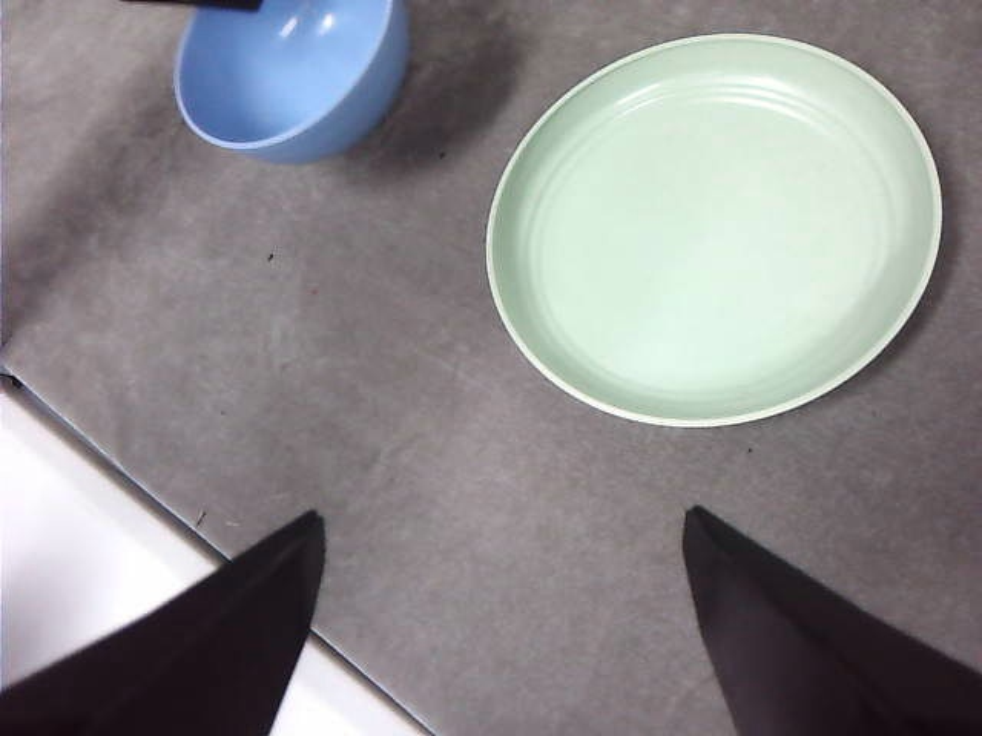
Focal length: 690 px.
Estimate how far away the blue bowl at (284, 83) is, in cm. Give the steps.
Actual size ≈ 13.1 cm
Edges: (175, 81), (401, 81)
Apparent size = 401 - 175 = 226 px
Distance = focal length × actual size / apparent size = 690 × 13.1 / 226 = 40.0 cm
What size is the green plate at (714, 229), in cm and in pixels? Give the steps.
Actual size ≈ 19.9 cm
Edges: (488, 230), (939, 230)
Apparent size = 939 - 488 = 451 px
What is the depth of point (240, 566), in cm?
9.9
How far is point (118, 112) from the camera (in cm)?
51.1
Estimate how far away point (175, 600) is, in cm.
9.0
